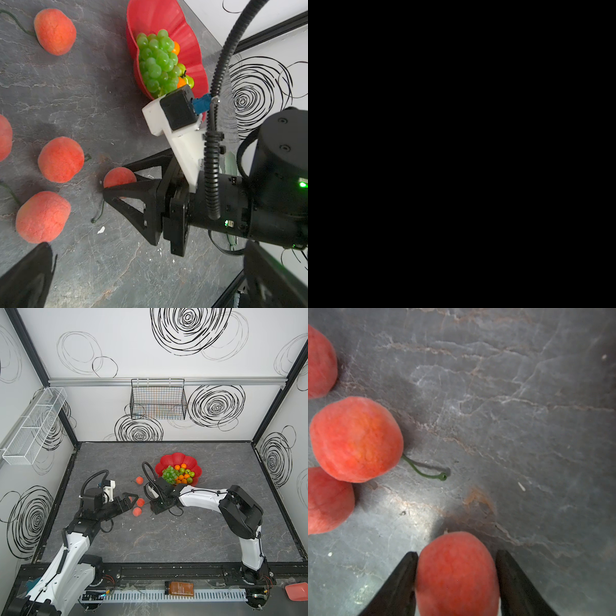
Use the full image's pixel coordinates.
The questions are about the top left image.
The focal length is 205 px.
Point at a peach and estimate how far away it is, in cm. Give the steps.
Pixel: (119, 177)
Edge pixels: (103, 179), (133, 173)
Size in the image = √((133 − 103)² + (179 − 173)²) = 31 px
Real size ≈ 3.7 cm
Distance from the camera = focal length × real size / size in the image = 205 × 3.7 / 31 = 24.5 cm
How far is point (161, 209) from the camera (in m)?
0.194
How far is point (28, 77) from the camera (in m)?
0.216
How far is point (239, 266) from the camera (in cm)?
56.0
